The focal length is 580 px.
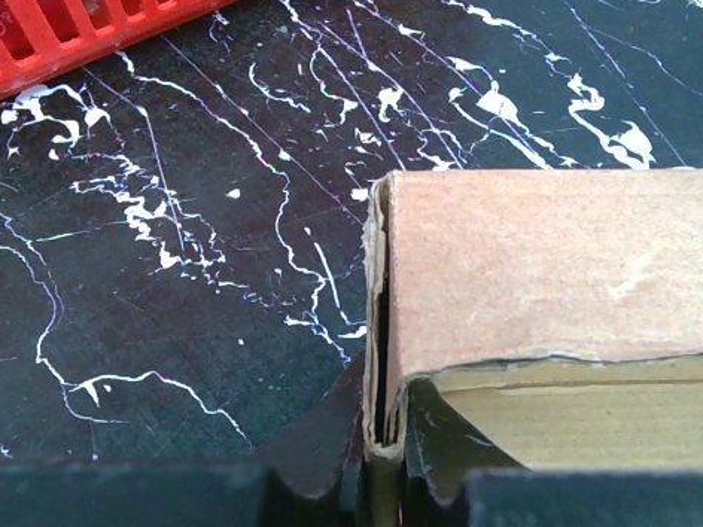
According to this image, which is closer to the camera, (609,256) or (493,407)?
(609,256)

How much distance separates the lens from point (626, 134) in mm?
250

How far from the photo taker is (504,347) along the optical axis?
0.245ft

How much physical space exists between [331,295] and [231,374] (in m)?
0.044

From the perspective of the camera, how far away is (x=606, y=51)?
27.9 centimetres

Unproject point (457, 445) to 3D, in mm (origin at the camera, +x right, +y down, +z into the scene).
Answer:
(16, 27, 85)

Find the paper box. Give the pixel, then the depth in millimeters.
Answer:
(615,267), 84 millimeters

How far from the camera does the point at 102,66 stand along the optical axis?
0.883 feet

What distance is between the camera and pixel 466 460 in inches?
3.09

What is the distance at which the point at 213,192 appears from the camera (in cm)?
23.2

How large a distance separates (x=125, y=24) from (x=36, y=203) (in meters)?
0.084

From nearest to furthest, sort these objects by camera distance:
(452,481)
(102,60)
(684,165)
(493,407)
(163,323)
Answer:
(452,481) < (493,407) < (163,323) < (684,165) < (102,60)

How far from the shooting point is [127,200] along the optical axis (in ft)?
0.754

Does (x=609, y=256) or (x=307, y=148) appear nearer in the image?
(x=609, y=256)

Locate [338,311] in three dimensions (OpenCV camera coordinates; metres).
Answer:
(-0.004, 0.017, 0.204)

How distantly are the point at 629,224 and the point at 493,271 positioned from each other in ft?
0.083

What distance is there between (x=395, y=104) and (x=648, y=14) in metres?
0.152

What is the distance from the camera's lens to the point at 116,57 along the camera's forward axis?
272mm
